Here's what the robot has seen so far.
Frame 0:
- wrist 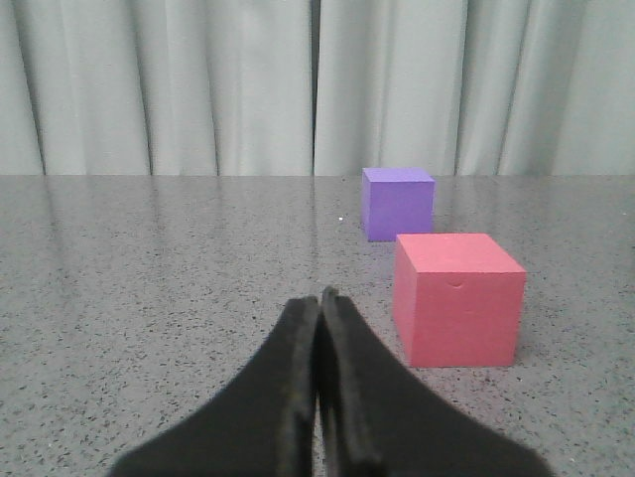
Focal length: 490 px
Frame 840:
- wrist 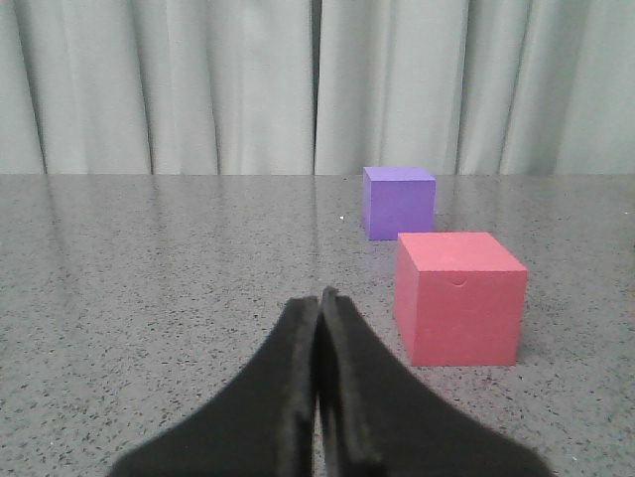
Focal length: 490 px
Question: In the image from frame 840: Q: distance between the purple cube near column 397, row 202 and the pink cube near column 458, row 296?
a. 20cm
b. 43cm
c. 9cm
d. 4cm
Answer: a. 20cm

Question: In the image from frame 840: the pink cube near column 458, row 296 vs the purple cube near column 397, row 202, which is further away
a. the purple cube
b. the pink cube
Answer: a. the purple cube

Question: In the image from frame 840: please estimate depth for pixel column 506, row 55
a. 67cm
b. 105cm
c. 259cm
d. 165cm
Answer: a. 67cm

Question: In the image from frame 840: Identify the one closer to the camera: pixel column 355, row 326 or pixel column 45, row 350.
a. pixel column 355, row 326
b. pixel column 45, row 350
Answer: a. pixel column 355, row 326

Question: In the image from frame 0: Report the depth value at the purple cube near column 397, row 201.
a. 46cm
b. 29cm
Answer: a. 46cm

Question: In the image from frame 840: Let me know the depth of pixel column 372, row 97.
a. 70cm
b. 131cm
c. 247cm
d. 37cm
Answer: a. 70cm

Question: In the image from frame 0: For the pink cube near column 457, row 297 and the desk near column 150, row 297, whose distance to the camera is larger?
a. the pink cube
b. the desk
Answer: b. the desk

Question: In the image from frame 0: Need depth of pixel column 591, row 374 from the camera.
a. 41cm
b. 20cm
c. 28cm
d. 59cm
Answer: c. 28cm

